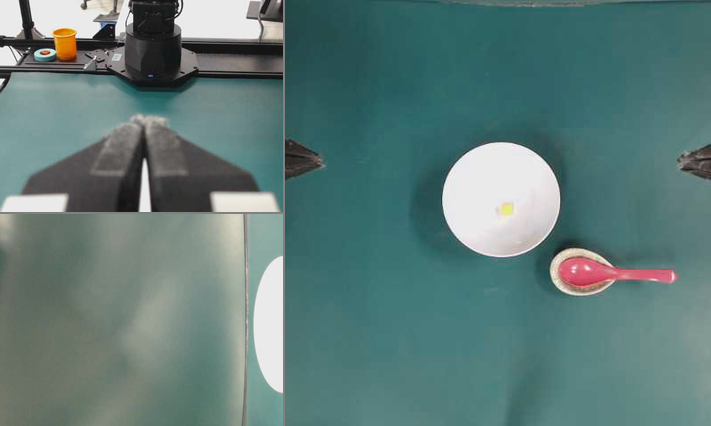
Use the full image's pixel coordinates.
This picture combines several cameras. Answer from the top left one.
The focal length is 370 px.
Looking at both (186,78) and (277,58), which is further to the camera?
(277,58)

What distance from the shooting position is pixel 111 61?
0.852 m

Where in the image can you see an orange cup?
(65, 43)

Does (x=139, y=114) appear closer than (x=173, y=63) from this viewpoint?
Yes

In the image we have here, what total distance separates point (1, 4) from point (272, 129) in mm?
3054

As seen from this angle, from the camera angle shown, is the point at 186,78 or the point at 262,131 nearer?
the point at 262,131

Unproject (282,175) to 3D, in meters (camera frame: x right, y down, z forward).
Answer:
(0.213, 0.105, 0.552)

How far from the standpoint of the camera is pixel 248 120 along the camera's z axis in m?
0.681

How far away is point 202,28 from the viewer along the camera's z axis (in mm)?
1110

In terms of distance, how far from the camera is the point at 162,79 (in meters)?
0.767

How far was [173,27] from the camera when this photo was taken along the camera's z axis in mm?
742

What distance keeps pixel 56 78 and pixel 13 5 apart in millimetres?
2655

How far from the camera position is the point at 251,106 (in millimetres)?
721

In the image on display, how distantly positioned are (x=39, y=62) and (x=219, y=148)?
0.504 m

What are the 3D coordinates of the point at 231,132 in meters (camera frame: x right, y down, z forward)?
(0.158, 0.046, 0.646)

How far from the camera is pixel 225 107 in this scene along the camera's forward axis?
718mm

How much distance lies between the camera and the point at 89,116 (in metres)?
0.686

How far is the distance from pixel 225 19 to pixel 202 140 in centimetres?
68.3
